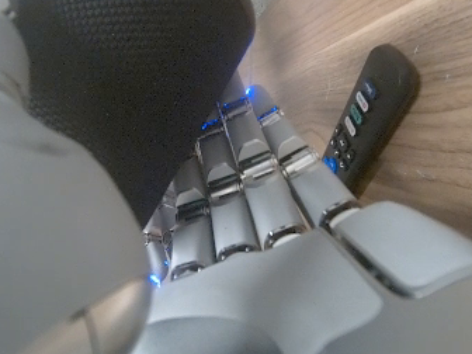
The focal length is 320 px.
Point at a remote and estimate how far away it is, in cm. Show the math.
Position in the image: (382, 94)
Edge pixels: (347, 105), (393, 130)
Size in pixels = sqrt((393 - 347)^2 + (130 - 105)^2) = 52 px
Physical size ≈ 3.4 cm
Distance = focal length * physical size / size in pixels = 320 * 3.4 / 52 = 20.9 cm
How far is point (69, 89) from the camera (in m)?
0.085
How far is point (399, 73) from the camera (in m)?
0.183
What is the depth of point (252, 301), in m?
0.063
